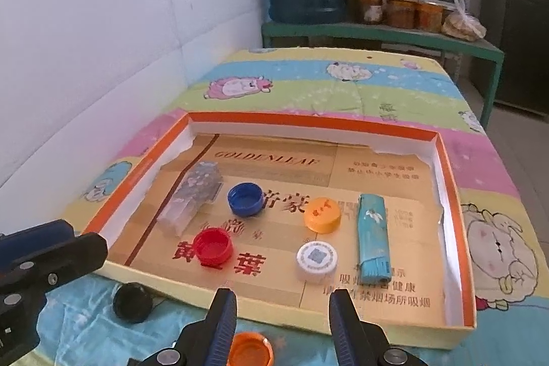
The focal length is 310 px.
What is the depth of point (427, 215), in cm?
25.4
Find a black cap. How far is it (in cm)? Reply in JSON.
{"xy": [132, 302], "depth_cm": 20.2}
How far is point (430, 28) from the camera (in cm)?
81.2
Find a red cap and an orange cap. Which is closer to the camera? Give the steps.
Red cap: at (214, 248), depth ~ 24.3 cm
Orange cap: at (250, 355), depth ~ 18.0 cm
Depths: 18.0 < 24.3
Answer: orange cap
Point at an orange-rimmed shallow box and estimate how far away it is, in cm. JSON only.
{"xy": [457, 214], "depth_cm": 21.9}
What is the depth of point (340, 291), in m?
0.116
